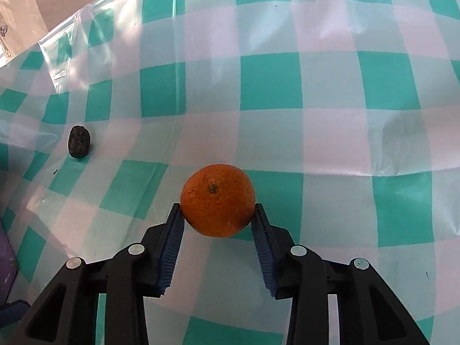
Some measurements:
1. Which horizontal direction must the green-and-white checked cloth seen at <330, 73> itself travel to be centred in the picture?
left
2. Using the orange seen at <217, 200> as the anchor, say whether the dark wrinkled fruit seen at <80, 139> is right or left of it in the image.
left
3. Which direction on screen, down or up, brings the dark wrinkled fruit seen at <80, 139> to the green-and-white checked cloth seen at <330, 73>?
up
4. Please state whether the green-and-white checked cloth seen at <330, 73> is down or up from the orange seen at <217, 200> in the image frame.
up
